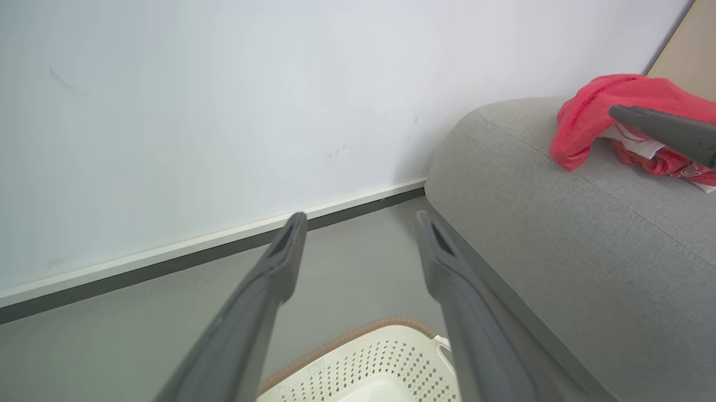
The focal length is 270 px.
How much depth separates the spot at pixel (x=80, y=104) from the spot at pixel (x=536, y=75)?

39.7 centimeters.

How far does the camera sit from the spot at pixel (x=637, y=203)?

33.6 centimeters.

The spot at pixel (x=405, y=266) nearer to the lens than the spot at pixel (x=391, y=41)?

No.

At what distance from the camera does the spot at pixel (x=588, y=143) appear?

35.0 centimeters.

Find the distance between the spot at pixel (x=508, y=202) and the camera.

44.4 centimeters.

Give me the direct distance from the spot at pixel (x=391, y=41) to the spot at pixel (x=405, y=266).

44.0 centimeters.

